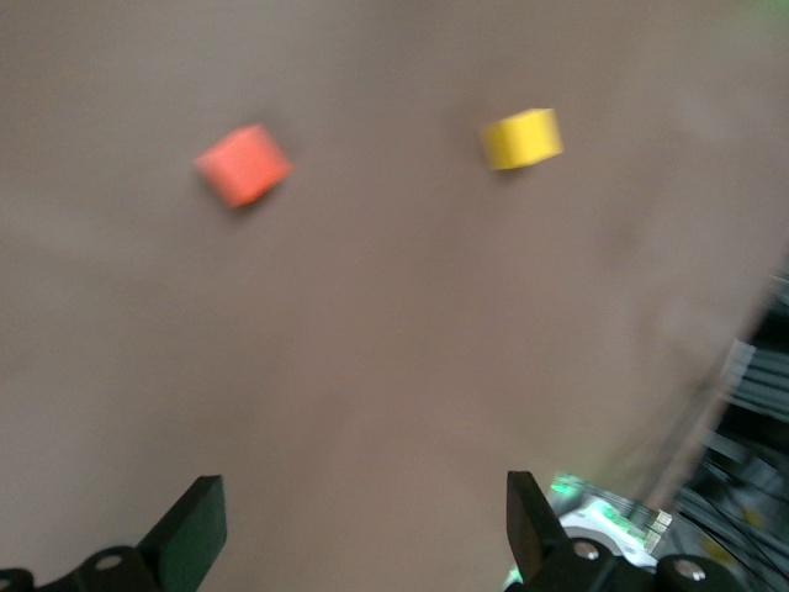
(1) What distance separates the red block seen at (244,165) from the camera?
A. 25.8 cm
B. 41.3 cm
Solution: B
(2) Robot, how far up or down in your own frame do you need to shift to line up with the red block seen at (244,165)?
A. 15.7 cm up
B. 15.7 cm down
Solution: A
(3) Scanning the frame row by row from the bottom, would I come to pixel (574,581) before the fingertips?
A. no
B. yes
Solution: B
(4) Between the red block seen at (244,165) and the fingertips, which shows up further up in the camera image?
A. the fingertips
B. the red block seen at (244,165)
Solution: B
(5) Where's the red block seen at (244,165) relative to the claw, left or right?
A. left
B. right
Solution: A
